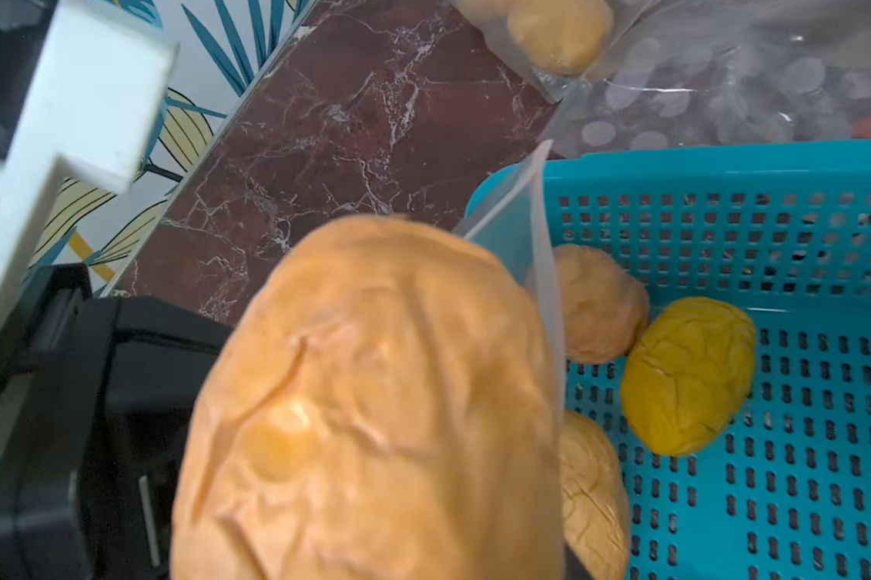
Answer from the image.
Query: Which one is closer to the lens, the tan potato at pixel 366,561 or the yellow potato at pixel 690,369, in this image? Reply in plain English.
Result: Depth-wise, of the tan potato at pixel 366,561 and the yellow potato at pixel 690,369, the nearer is the tan potato.
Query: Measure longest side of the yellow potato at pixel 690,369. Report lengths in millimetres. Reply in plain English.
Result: Measured along its longest side, the yellow potato at pixel 690,369 is about 84 millimetres.
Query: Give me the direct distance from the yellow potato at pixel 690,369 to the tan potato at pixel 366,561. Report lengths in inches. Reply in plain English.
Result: The direct distance between the yellow potato at pixel 690,369 and the tan potato at pixel 366,561 works out to 10.7 inches.
